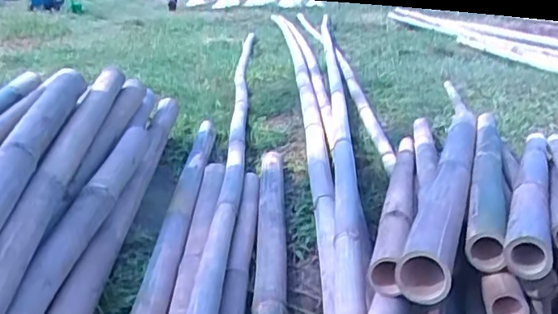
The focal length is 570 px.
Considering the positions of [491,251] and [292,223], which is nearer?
[491,251]

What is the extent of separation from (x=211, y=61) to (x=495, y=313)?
196.6cm

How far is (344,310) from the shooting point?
33.27 inches

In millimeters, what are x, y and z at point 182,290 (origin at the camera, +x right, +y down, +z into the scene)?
(-182, 252, 1077)

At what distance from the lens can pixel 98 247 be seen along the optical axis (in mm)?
1141

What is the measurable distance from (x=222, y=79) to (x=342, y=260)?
4.948 feet

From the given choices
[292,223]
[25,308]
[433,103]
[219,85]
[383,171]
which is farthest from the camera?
[219,85]

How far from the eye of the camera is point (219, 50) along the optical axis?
2.711 metres

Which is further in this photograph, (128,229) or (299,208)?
(299,208)

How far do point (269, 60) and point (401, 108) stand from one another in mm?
719

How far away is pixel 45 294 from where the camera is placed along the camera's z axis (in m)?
0.964

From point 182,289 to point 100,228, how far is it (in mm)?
222

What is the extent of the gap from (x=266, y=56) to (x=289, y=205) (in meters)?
1.282

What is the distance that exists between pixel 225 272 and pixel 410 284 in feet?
1.614

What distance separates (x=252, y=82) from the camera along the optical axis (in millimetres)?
2341

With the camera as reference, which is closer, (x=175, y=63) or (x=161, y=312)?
(x=161, y=312)

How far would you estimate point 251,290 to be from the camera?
1152 millimetres

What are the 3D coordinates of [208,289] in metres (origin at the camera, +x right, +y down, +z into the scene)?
(-0.126, 0.239, 1.025)

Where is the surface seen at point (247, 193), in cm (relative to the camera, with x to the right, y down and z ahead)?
(-7.7, 8.9, 141.2)

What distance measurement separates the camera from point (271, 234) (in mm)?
1304

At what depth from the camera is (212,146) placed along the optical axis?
182.6 cm

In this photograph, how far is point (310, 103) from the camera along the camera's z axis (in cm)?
202.4

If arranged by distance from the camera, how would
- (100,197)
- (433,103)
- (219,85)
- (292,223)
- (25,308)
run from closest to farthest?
1. (25,308)
2. (100,197)
3. (292,223)
4. (433,103)
5. (219,85)
